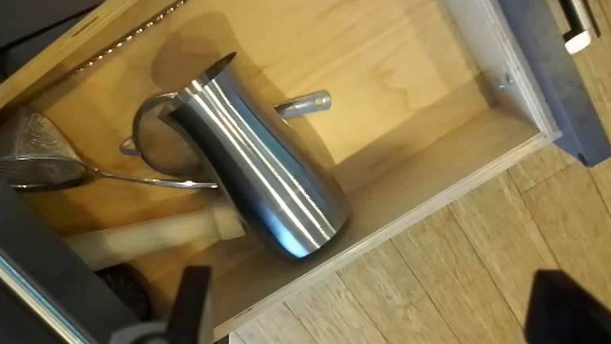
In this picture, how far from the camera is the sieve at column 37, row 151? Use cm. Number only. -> 44.9
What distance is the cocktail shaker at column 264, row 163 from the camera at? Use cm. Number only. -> 46.4
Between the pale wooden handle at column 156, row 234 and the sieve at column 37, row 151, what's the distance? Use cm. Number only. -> 12.6
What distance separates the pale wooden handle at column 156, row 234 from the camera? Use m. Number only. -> 0.519
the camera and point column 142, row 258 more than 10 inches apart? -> Yes
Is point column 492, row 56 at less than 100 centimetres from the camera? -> Yes
